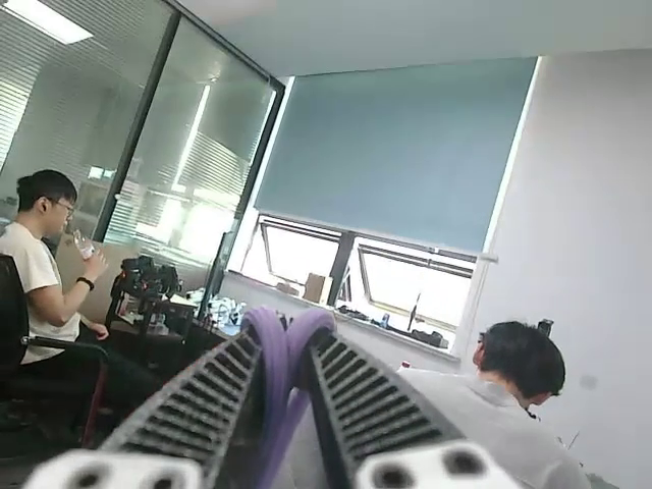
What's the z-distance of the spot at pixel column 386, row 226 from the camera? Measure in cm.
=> 274.6 cm
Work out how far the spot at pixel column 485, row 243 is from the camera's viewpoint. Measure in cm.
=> 233.4 cm
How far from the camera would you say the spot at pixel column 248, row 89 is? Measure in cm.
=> 351.6 cm
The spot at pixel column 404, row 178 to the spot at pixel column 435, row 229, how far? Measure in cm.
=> 39.9 cm
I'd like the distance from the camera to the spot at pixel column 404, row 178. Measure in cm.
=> 275.1 cm
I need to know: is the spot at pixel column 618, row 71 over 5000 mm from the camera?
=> no
